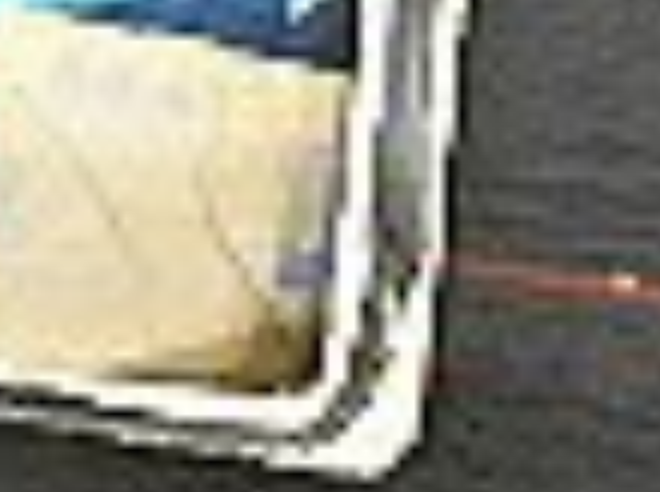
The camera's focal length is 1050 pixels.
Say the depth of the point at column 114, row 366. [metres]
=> 0.40m.
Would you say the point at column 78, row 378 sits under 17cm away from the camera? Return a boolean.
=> False
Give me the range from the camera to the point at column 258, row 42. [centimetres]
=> 47cm.
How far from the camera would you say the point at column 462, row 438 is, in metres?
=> 0.54m.
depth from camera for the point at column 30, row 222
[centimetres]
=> 39cm.
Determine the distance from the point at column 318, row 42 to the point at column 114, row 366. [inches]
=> 7in.
